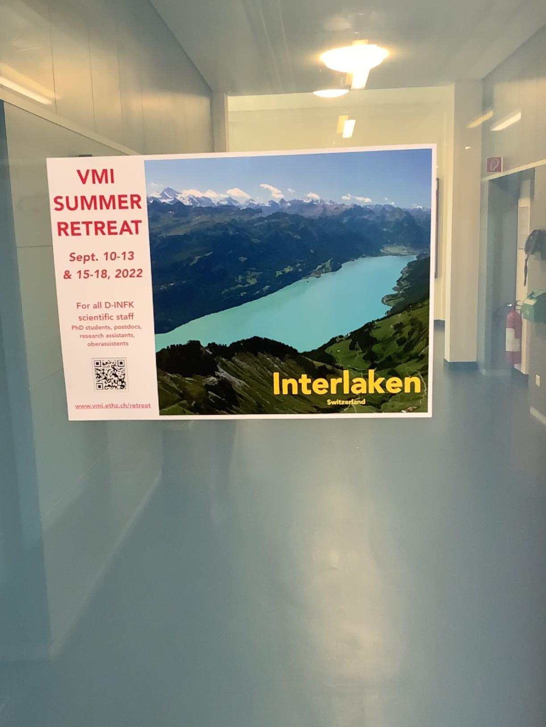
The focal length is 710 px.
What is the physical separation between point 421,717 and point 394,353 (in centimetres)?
205

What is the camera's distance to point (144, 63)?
14.9ft

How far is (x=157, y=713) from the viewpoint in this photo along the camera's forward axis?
8.04 feet

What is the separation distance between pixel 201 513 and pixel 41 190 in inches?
88.3

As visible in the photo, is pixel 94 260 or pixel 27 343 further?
pixel 27 343

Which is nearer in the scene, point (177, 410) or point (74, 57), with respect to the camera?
point (177, 410)

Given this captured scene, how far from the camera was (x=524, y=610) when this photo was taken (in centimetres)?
304

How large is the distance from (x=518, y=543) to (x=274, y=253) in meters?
3.26

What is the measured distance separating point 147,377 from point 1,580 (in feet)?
7.44

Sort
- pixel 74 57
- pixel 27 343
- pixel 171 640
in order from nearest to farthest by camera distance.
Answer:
pixel 27 343
pixel 171 640
pixel 74 57

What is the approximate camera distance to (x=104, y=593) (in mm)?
3261

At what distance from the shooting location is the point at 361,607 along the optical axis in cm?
312

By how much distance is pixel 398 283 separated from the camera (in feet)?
2.55

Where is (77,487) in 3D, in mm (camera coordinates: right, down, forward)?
(-840, 531, 3053)

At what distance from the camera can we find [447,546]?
3.62 metres

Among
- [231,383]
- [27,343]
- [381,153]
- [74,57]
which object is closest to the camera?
[381,153]

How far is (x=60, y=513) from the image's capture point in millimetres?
2904

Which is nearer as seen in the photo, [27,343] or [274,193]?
[274,193]

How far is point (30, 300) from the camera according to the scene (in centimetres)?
253

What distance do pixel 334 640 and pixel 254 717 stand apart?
1.80 feet

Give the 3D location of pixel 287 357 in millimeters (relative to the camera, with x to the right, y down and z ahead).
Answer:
(17, -7, 805)

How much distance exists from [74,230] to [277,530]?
10.9 feet

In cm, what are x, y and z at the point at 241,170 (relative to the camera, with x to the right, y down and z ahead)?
(-3, -21, 78)
